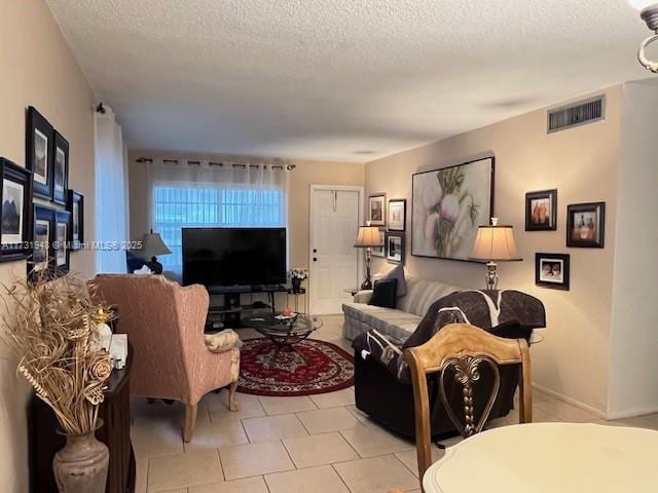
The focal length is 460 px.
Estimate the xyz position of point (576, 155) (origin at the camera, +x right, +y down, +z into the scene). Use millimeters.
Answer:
(1970, -725, 3695)

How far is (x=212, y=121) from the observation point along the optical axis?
465 cm

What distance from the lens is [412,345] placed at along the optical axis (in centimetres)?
275

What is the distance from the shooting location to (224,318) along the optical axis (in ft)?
21.3

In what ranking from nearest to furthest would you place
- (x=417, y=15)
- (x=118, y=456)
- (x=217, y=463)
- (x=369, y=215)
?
(x=118, y=456) → (x=417, y=15) → (x=217, y=463) → (x=369, y=215)

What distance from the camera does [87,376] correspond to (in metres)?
1.55

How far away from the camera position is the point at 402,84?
343 cm

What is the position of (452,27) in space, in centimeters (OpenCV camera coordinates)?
(65, -116, 245)

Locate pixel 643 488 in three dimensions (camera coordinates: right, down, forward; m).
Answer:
(0.75, 0.58, 1.10)

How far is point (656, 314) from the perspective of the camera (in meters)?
3.54

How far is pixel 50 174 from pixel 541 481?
234 cm

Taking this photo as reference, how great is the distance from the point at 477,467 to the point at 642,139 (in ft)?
10.6

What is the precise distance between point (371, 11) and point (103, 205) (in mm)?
2544

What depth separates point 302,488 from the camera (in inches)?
99.5

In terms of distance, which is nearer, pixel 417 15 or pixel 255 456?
pixel 417 15

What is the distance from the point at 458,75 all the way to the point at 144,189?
4.72 meters

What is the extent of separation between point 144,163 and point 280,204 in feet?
6.51

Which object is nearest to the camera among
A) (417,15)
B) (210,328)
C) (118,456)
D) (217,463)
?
(118,456)

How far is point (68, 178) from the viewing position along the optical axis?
2689 mm

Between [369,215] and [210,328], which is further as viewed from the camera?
[369,215]

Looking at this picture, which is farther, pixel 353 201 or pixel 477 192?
pixel 353 201

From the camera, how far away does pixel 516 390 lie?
344 centimetres

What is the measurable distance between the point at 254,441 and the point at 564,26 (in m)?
3.07
